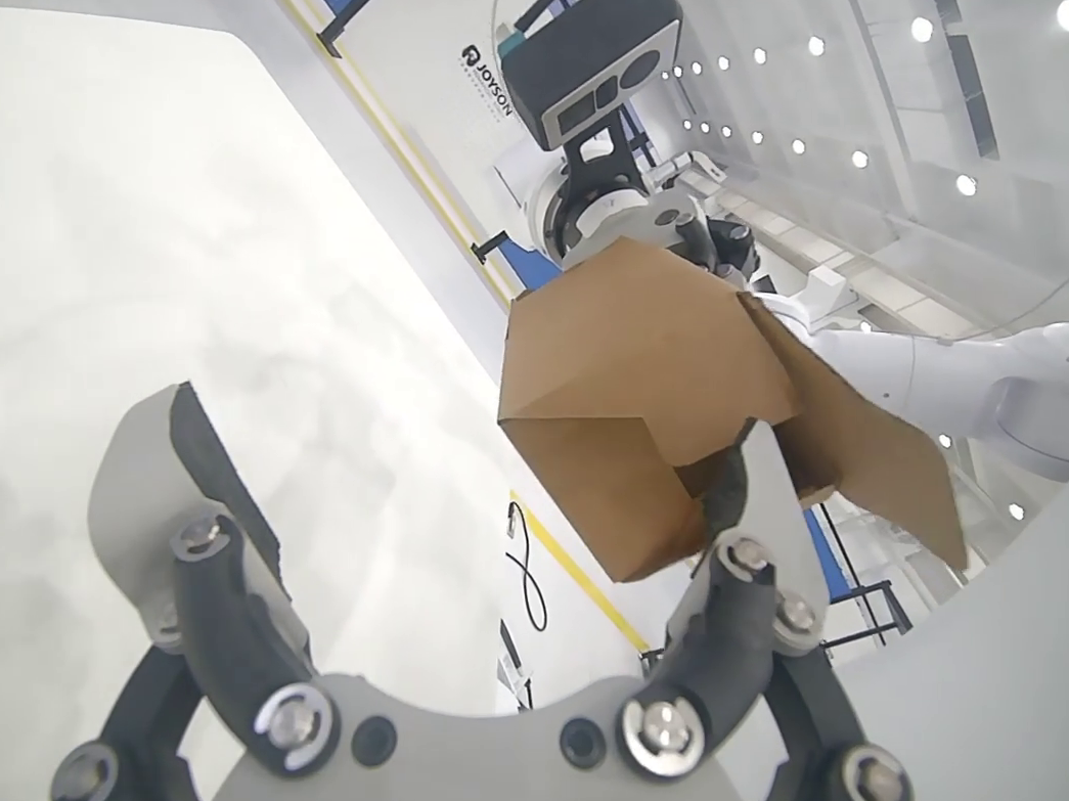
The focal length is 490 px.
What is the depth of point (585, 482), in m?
0.158
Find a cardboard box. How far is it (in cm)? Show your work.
Position in the image: (637, 364)
Edge pixels: (499, 415), (867, 401)
Apparent size = sqrt((867 - 499)**2 + (415 - 401)**2) = 368 px
Physical size ~ 9.3 cm
Distance from the camera = focal length * physical size / apparent size = 490 * 9.3 / 368 = 12.4 cm
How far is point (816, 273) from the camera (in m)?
5.293
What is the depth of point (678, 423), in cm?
13.1
